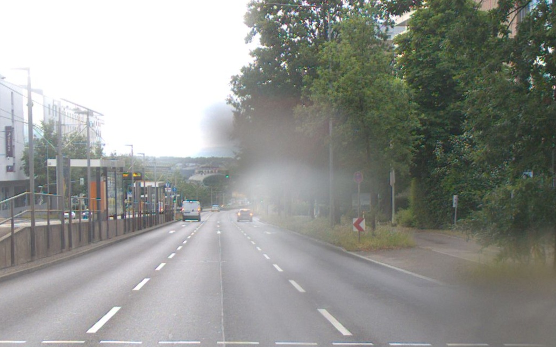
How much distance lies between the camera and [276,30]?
43740 mm

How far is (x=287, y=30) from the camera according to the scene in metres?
43.9

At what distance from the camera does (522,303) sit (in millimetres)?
14212

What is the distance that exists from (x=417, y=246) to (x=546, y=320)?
23.4 meters

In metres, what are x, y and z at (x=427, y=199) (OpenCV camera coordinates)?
(8.68, 1.42, 51.02)

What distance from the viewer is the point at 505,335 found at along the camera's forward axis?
444 inches

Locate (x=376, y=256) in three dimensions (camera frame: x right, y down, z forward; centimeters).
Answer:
(335, 270, 2969)

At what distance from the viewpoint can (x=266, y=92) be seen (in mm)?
45894

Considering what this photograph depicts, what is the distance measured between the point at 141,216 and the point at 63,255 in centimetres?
3049

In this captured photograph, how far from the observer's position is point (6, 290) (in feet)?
54.3

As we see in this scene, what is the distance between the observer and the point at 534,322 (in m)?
12.6

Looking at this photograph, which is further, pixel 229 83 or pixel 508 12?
pixel 229 83

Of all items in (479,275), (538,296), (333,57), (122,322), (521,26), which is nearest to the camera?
(122,322)

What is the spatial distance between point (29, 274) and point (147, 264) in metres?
5.09

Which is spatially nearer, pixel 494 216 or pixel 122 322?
pixel 122 322

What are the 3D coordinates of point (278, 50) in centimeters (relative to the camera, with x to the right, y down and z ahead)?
(-1, -588, 4372)

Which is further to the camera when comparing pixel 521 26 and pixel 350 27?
pixel 350 27

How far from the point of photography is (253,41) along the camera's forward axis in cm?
4731

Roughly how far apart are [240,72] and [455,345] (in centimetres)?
3486

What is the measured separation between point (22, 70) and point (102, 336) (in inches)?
590

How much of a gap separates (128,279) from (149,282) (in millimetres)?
842

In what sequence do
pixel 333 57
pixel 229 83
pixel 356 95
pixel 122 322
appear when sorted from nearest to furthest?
pixel 122 322 < pixel 356 95 < pixel 333 57 < pixel 229 83

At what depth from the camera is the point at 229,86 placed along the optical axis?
47.1m
